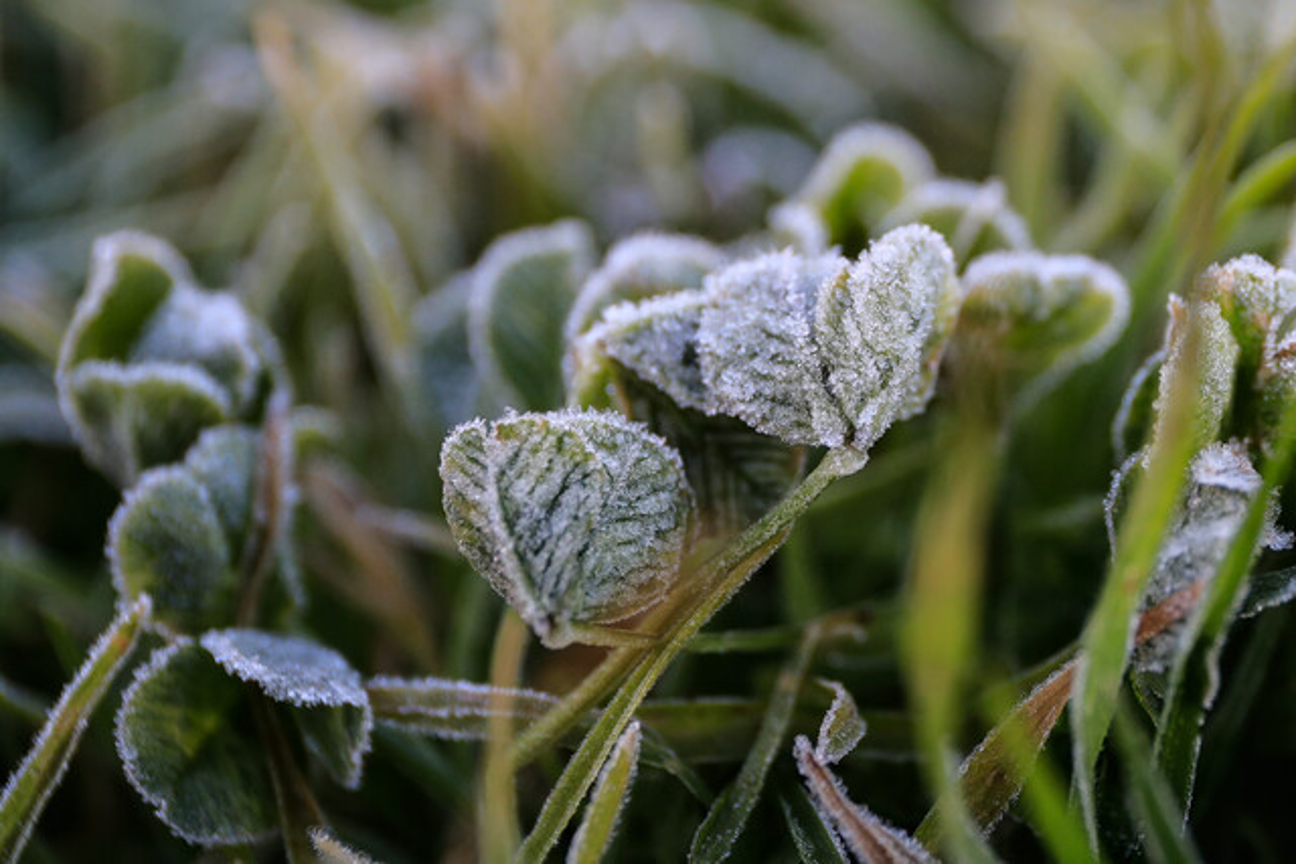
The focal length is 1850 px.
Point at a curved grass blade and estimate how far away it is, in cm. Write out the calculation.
Pixel: (1132, 579)
Opposite edges: (1092, 846), (1193, 316)
Size in pixels = sqrt((1193 - 1092)^2 + (846 - 316)^2) = 540 px
Actual size ≈ 2.8 cm
Depth = focal length * actual size / size in pixels = 1850 * 2.8 / 540 = 9.6 cm
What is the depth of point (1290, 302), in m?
0.106
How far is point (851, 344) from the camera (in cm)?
10.5
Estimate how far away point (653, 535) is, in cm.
10.7
